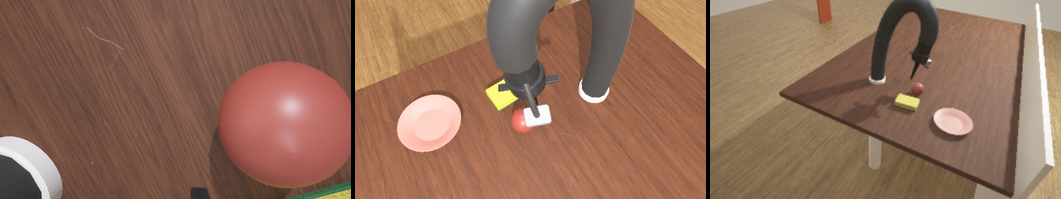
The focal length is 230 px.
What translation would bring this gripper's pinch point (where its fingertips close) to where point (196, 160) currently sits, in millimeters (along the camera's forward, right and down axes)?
(84, 7, 8)

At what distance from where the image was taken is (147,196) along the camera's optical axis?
20.5 centimetres

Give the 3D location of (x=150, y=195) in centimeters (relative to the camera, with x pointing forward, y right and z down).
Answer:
(20.4, -2.3, 8.6)

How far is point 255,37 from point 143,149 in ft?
0.40

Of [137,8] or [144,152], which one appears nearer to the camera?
[137,8]

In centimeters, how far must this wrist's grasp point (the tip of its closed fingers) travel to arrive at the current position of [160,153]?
9.2

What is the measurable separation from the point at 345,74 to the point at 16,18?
0.776ft

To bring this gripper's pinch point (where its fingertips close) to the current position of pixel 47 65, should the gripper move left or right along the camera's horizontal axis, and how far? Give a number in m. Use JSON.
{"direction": "left", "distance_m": 0.113}

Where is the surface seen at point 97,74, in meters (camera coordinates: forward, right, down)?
(0.178, -0.061, -0.019)

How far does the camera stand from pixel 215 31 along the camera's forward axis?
0.15 m

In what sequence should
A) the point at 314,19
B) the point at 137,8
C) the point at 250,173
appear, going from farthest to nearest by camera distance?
the point at 137,8, the point at 314,19, the point at 250,173

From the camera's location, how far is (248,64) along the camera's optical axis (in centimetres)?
15.1

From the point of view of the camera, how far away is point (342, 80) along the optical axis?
14.2 cm

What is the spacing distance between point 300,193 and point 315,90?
4.39 inches

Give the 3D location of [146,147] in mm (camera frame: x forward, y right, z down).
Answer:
(189, -24, 40)

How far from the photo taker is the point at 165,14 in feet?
0.50

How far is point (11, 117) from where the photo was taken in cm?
21.1

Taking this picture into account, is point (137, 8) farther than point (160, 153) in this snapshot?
No

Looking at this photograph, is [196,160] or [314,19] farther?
[196,160]

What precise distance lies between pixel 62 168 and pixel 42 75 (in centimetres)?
9.0

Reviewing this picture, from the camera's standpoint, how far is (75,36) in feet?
0.56

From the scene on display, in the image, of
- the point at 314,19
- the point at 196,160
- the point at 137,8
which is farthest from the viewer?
the point at 196,160

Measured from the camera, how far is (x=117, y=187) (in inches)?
8.24

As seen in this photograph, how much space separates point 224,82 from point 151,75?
53 mm

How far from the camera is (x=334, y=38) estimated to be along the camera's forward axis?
136 mm

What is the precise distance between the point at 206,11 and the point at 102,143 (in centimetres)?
13.6
